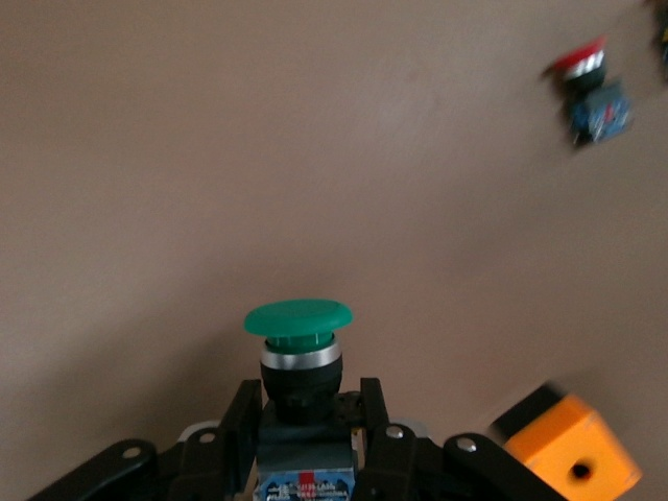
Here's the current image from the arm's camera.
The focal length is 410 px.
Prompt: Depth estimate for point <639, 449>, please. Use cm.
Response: 40.8 cm.

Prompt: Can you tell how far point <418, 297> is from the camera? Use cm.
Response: 37.4 cm.

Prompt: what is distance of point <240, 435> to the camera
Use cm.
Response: 12.4 cm.

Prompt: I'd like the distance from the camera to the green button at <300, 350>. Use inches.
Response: 5.3 in.

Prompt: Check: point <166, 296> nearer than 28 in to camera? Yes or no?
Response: Yes.

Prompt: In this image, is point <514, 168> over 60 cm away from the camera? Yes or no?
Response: No.

